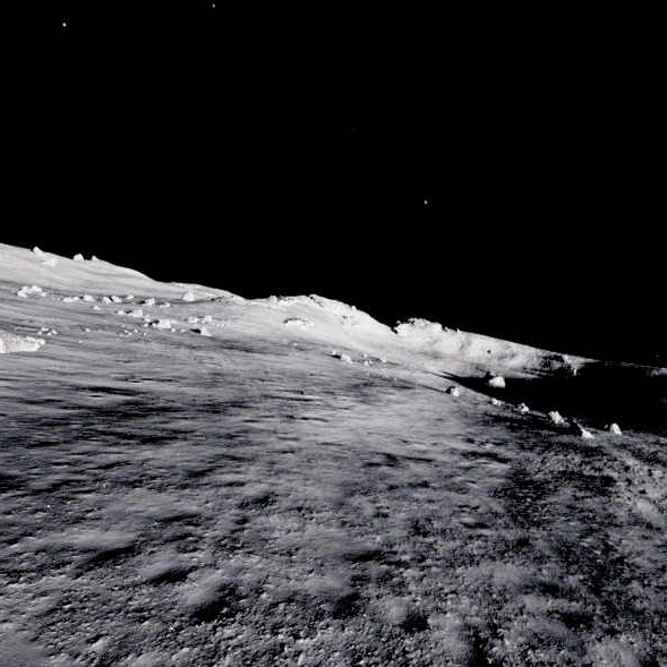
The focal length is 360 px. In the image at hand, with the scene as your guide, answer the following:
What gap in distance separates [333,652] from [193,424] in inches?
450

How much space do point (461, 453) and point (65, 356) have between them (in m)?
24.9

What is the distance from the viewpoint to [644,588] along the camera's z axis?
878 cm

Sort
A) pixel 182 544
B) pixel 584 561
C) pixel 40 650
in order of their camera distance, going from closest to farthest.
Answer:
pixel 40 650, pixel 182 544, pixel 584 561

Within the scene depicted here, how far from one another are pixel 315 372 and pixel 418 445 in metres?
22.3

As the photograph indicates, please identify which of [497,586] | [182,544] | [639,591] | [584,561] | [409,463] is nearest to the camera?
[182,544]

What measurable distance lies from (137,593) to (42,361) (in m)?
20.1

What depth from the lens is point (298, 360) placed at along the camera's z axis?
4918cm

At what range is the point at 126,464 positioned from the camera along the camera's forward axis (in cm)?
990

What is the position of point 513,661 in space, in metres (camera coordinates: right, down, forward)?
(2.81, 5.13, 5.56)

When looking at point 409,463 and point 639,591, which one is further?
point 409,463

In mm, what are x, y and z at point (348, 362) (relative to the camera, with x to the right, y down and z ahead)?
(2645, 5376, 63255)

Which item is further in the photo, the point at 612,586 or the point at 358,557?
the point at 612,586

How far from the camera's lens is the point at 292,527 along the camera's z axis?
332 inches

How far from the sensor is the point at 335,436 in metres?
17.6

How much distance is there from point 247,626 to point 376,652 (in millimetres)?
1911

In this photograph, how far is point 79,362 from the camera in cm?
2243

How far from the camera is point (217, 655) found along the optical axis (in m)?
4.71

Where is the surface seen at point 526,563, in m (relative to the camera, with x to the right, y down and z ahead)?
(4.80, 5.76, 8.90)

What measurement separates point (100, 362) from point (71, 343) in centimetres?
664

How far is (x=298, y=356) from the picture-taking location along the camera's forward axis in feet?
184

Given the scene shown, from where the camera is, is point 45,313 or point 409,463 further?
point 45,313

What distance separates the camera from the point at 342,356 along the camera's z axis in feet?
214
